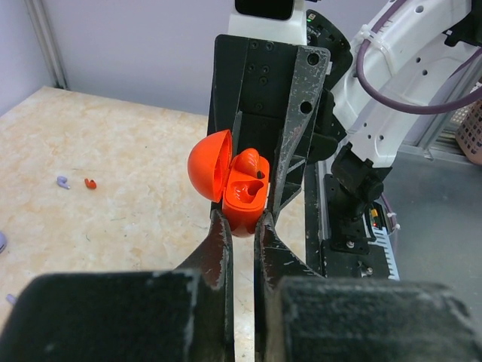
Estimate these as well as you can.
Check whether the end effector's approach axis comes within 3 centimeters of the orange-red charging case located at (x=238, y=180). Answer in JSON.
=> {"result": true}
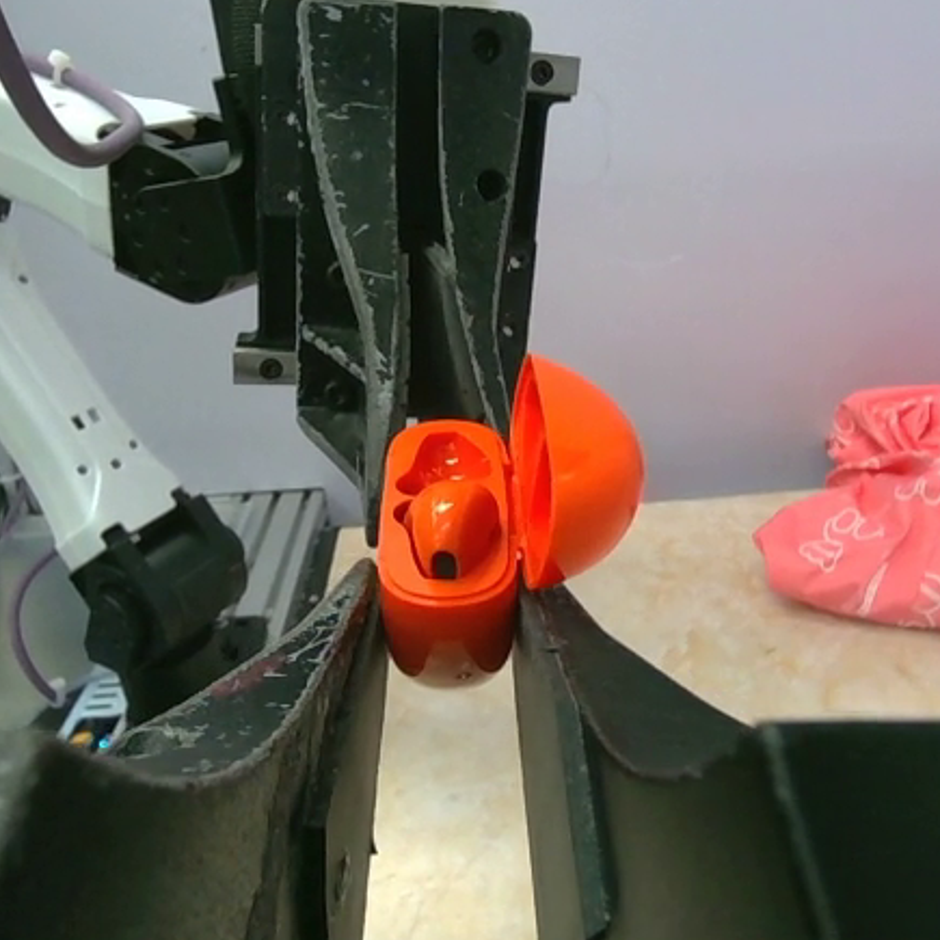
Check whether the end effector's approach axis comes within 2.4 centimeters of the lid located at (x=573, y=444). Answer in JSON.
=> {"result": false}
